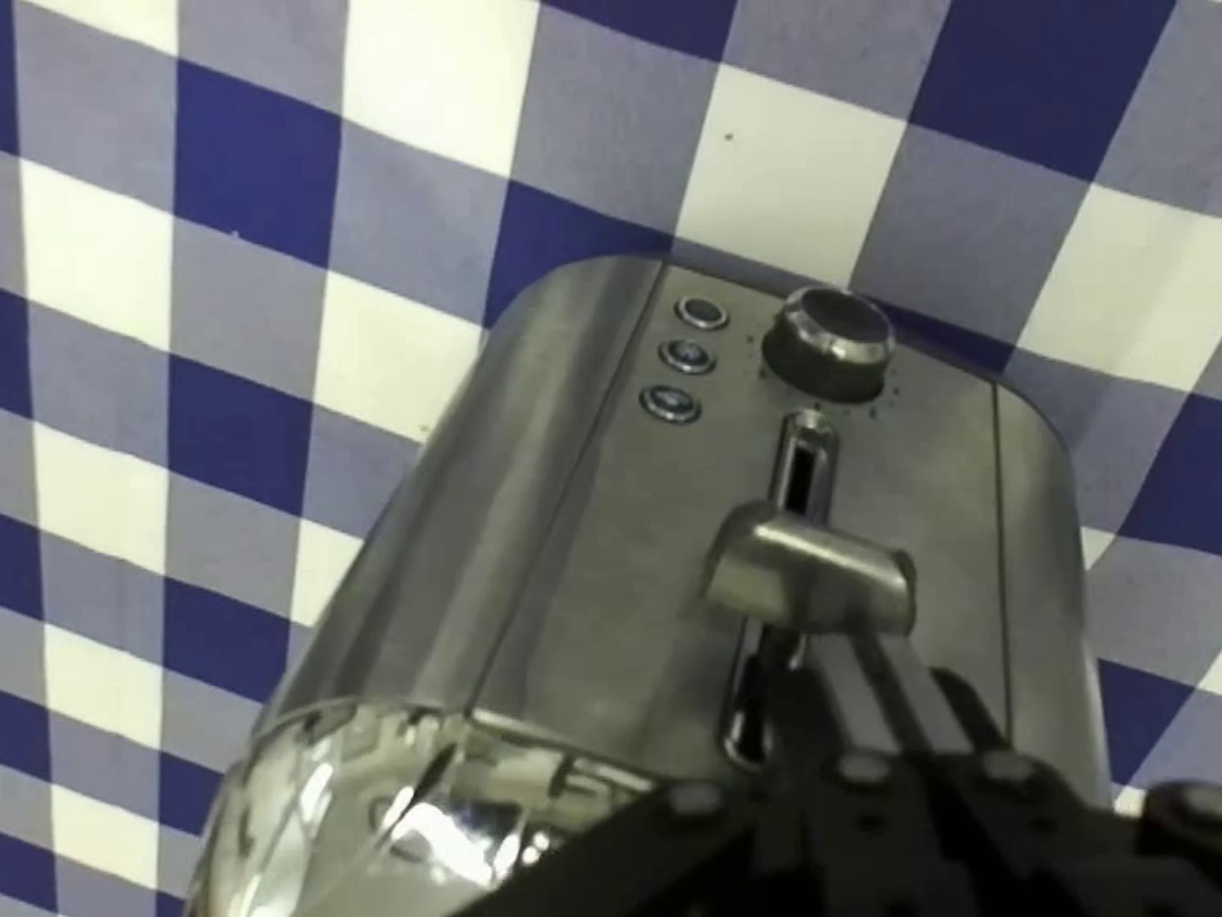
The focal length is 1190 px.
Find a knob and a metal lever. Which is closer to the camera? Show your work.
Knob: at (834, 335), depth ~ 24.7 cm
Metal lever: at (812, 573), depth ~ 17.7 cm
Depths: 17.7 < 24.7
Answer: metal lever
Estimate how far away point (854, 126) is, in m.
0.27
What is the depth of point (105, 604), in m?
0.40
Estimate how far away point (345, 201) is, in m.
0.31
